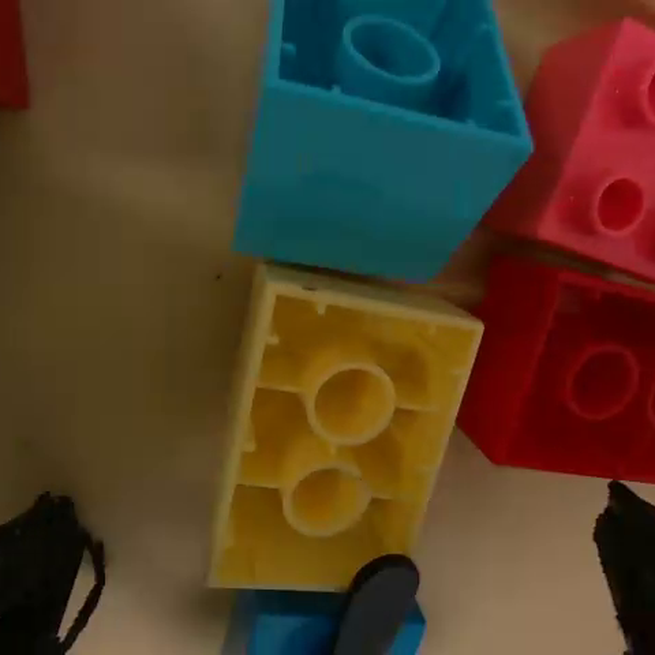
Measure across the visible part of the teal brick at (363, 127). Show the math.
Actual size ~ 3.2 cm
Edges: (257, 111), (528, 154)
Apparent size = sqrt((528 - 257)**2 + (154 - 111)**2) = 274 px
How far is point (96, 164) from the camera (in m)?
0.08
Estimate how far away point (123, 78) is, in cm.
8.1
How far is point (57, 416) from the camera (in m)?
0.09
